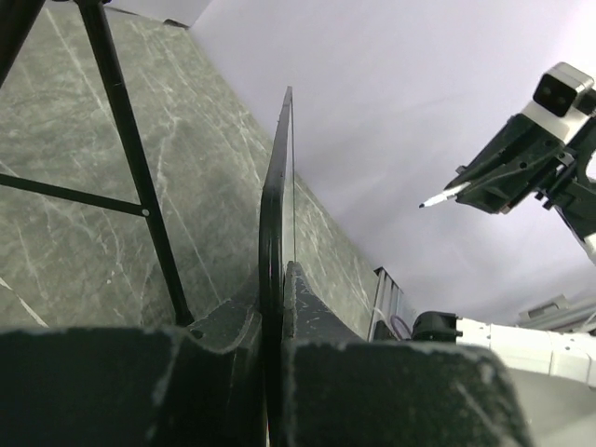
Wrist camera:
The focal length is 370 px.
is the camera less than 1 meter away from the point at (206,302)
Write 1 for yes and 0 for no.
1
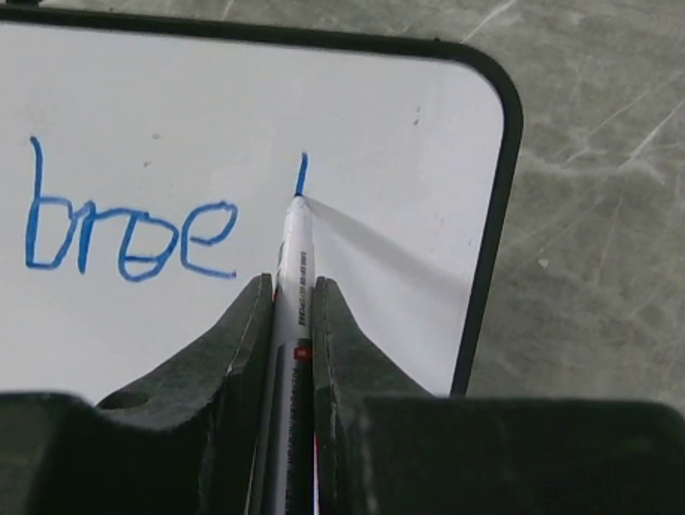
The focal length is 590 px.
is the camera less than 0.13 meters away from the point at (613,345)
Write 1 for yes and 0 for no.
0
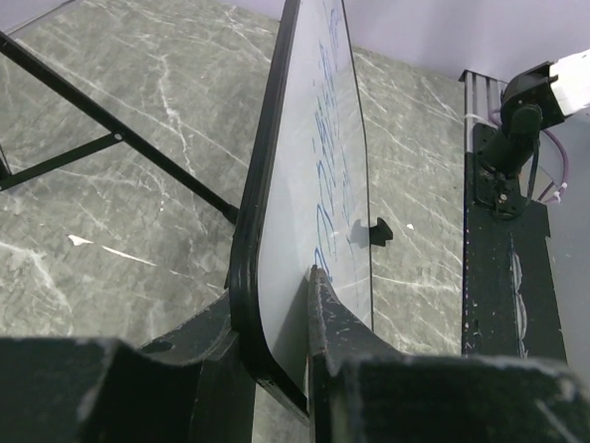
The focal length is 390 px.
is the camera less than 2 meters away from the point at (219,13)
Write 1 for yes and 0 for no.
1
